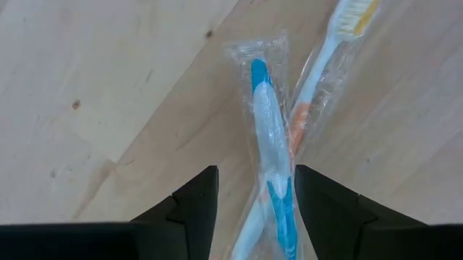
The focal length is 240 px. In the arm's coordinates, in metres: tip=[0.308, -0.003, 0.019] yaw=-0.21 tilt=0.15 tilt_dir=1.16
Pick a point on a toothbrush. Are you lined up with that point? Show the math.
Toothbrush: at (270, 133)
Going straight down, the gripper lands at: (249, 155)
Gap right in the image ≈ 0.009 m
Gap up in the image ≈ 0.016 m
Image right, in the arm's axes = (cos(yaw), sin(yaw)) = (cos(-0.21), sin(-0.21)) = (0.978, -0.208)
Image up, in the arm's axes = (-sin(yaw), cos(yaw)) = (0.208, 0.978)
Move = gap right * image right + gap up * image up = 0.009 * (0.978, -0.208) + 0.016 * (0.208, 0.978) = (0.012, 0.014) m
Goal = tip + move = (0.308, -0.003) + (0.012, 0.014) = (0.320, 0.011) m
Distance to move = sqrt(0.012^2 + 0.014^2) = 0.018 m
Lined up (within 0.02 m)? 0.018 < 0.02, so yes
